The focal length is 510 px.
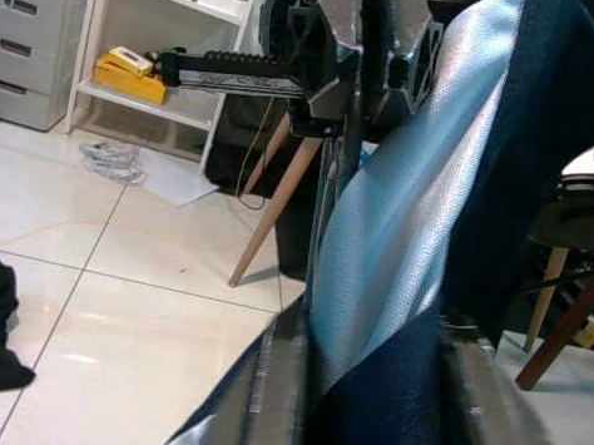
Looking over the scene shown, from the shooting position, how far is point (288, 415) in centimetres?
6.8

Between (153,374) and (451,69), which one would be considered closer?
(451,69)

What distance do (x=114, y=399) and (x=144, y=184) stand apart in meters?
0.902

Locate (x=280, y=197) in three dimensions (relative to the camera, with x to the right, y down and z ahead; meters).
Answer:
(-0.045, -0.068, 1.386)

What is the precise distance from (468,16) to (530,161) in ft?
0.121

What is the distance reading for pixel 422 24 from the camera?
0.345 ft

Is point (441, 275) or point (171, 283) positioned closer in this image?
point (441, 275)

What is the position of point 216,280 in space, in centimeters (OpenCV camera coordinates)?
(-23.6, 16.9, 150.9)

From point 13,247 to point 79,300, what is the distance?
0.231 metres

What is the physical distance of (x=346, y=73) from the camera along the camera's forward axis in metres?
0.099

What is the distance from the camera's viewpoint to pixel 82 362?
1103mm

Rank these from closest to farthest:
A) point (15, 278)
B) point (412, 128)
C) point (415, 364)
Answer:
1. point (415, 364)
2. point (412, 128)
3. point (15, 278)

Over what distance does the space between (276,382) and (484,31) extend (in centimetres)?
8.2

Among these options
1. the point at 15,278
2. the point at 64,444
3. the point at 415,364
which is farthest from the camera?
the point at 15,278

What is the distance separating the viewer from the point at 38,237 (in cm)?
137.2

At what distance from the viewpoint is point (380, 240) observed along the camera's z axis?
3.32 inches

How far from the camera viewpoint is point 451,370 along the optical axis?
7.2 centimetres

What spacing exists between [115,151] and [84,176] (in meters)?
0.209

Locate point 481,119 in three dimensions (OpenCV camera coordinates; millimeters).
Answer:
(35, -19, 94)

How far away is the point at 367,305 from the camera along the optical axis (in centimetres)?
8.1

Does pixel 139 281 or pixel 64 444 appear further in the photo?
pixel 139 281

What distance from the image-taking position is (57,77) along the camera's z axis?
5.788 feet

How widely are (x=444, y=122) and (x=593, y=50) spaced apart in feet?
0.194
